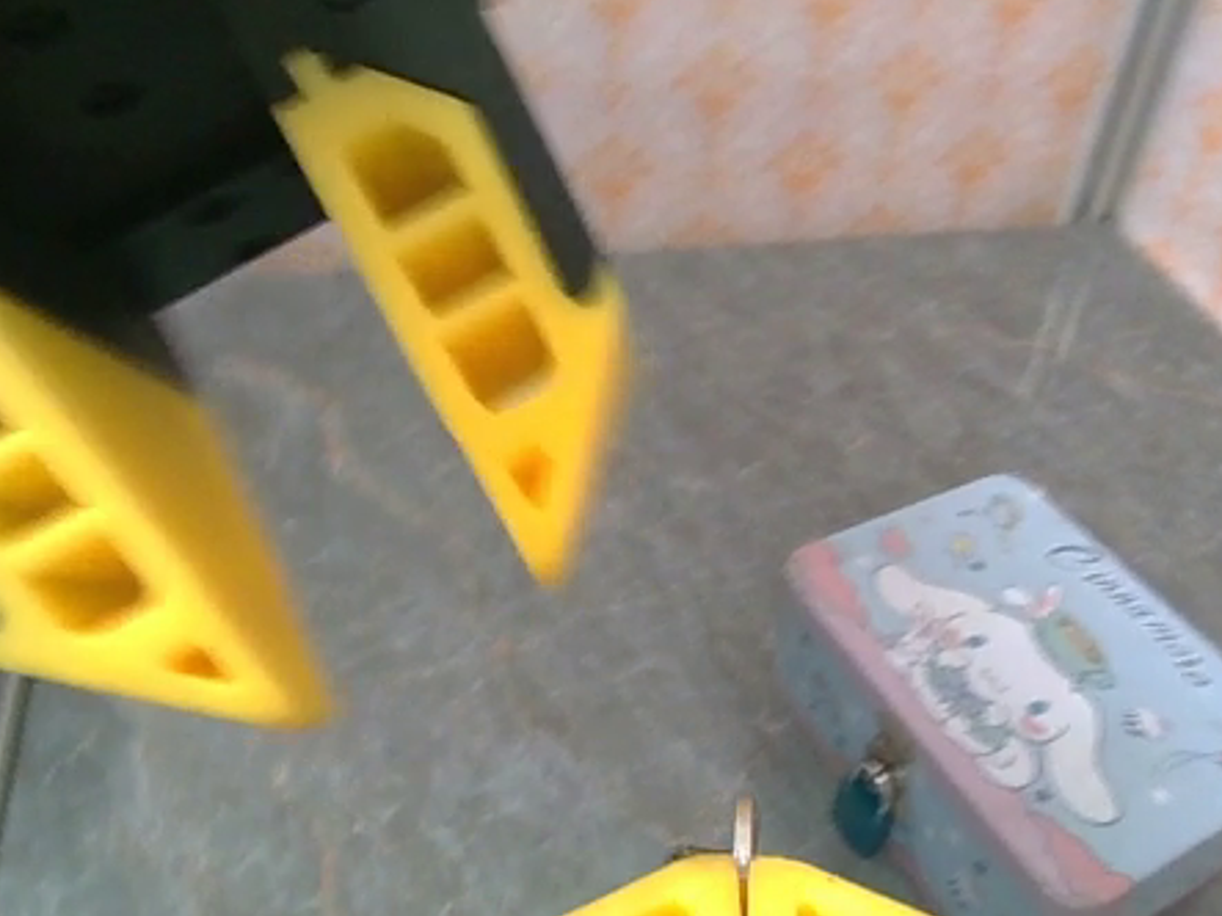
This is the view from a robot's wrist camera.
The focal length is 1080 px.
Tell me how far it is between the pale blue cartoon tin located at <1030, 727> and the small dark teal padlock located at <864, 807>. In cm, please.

7.2 cm

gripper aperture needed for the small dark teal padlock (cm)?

2.5 cm

